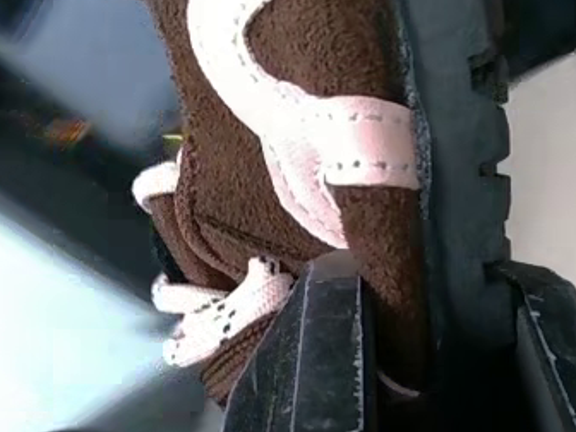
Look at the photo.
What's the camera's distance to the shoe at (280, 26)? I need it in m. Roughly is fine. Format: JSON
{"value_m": 0.09}

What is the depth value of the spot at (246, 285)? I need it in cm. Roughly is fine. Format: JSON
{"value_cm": 13}

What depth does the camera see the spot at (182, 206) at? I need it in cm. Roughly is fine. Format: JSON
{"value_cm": 14}

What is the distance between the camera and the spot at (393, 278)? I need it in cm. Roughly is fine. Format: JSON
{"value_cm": 8}

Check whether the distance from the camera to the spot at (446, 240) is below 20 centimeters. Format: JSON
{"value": true}

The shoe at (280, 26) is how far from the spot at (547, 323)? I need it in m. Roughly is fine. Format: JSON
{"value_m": 0.05}

